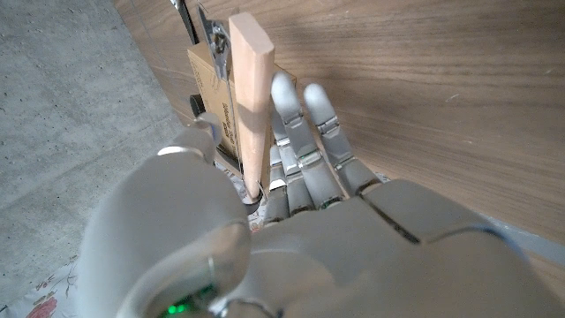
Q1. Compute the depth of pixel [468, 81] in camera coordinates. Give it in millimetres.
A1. 136 mm.

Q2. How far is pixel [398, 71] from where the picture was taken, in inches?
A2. 6.4 in.

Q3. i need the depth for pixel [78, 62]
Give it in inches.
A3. 25.2 in.

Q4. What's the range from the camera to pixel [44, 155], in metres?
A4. 0.653 m.

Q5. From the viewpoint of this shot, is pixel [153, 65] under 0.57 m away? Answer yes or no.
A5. No.

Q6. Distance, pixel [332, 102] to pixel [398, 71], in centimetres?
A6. 7.5 cm.

